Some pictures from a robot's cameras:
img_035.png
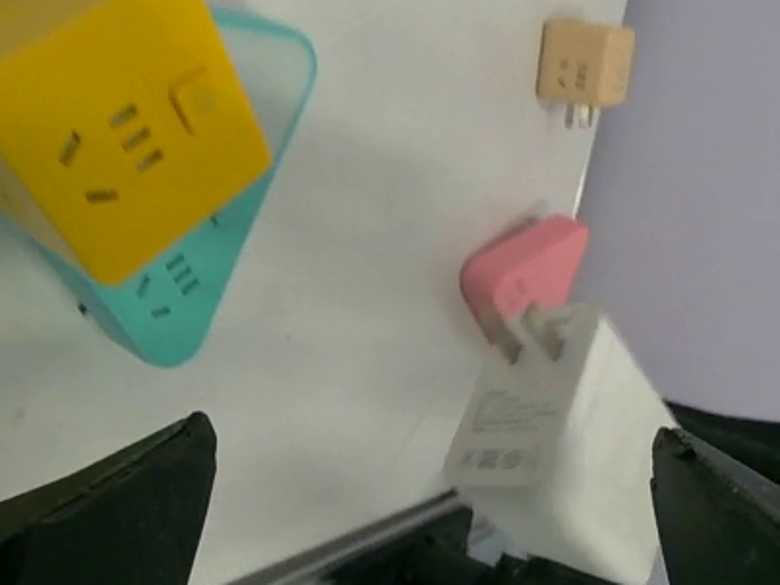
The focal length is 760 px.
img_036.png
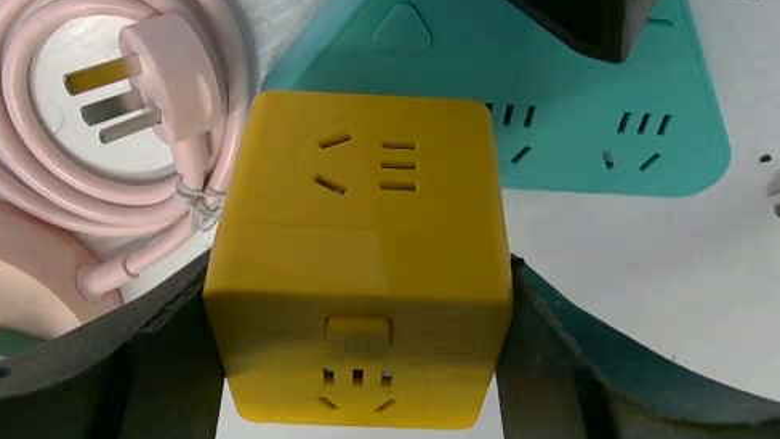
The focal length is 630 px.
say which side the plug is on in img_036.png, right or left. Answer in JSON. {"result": "left"}
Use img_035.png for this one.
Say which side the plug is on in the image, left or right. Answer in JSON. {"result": "right"}
